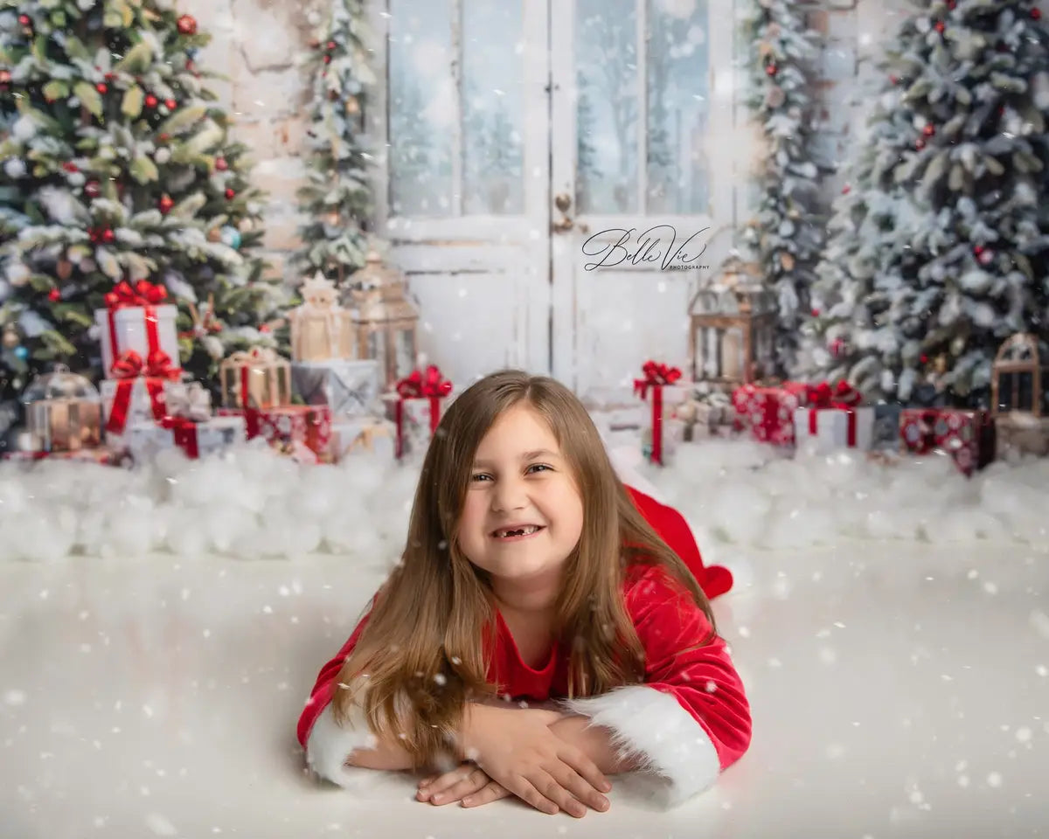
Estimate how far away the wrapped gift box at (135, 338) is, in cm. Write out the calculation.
Endpoints: (100, 341), (178, 341)
Real span ≈ 24.6 cm
Apparent span = 178 - 100 = 78 px
Focal length ≈ 1120 px
Depth = focal length × real span / apparent span = 1120 × 24.6 / 78 = 353.2 cm
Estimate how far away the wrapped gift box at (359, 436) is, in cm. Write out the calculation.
Endpoints: (330, 439), (395, 439)
Real span ≈ 21.2 cm
Apparent span = 395 - 330 = 65 px
Depth = focal length × real span / apparent span = 1120 × 21.2 / 65 = 365.3 cm
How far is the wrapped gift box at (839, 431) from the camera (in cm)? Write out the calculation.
Endpoints: (794, 427), (873, 427)
Real span ≈ 26.0 cm
Apparent span = 873 - 794 = 79 px
Depth = focal length × real span / apparent span = 1120 × 26.0 / 79 = 368.6 cm
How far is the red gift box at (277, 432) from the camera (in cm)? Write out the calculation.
Endpoints: (218, 415), (330, 415)
Real span ≈ 35.7 cm
Apparent span = 330 - 218 = 112 px
Depth = focal length × real span / apparent span = 1120 × 35.7 / 112 = 357.0 cm
